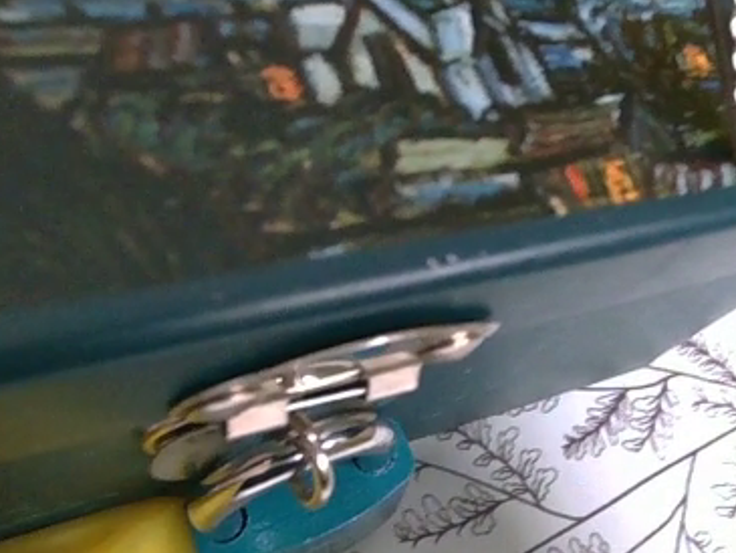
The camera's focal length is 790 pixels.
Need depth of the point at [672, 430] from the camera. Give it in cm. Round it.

13 centimeters.

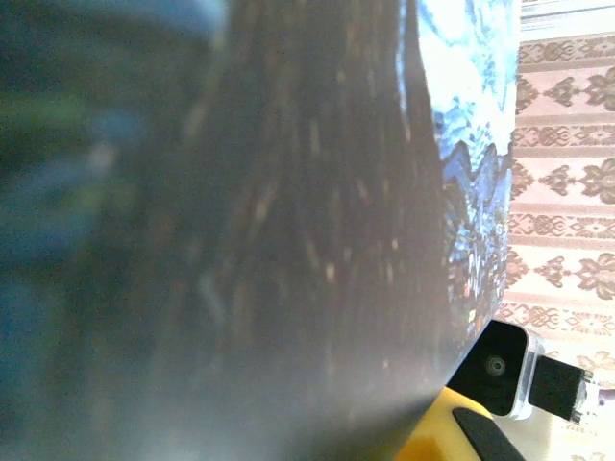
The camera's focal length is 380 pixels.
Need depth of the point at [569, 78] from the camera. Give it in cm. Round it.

58 centimeters.

